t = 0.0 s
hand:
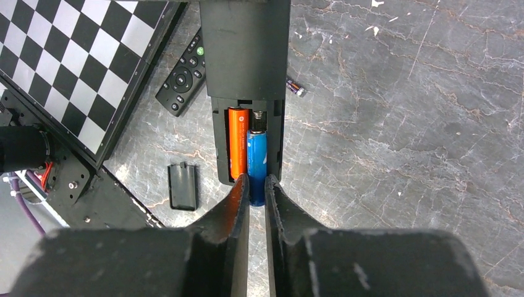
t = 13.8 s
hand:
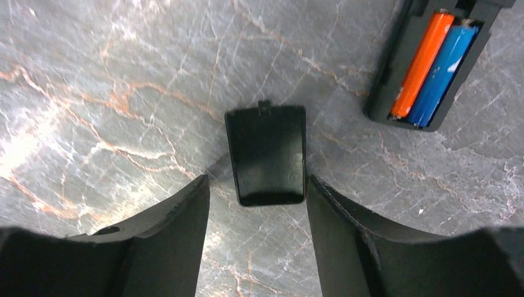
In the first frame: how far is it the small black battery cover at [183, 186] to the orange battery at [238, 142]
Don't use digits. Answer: Nine inches
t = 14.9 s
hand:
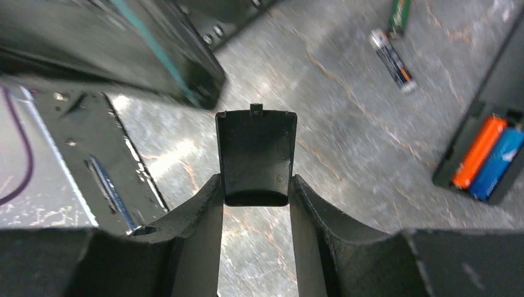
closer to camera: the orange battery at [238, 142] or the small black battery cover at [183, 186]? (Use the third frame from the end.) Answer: The orange battery
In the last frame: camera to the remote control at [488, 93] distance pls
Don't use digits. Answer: Six inches
